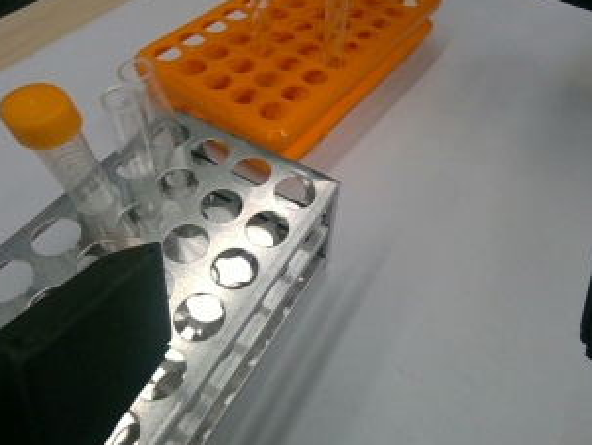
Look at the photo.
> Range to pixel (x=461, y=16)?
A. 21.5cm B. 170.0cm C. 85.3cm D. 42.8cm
D. 42.8cm
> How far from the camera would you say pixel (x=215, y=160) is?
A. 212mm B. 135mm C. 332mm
A. 212mm
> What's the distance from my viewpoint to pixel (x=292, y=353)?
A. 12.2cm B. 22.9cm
B. 22.9cm
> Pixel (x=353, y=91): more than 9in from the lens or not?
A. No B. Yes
B. Yes
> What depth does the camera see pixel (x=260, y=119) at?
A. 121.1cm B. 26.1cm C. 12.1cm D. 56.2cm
B. 26.1cm
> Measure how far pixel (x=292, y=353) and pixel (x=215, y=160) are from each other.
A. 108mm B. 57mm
A. 108mm
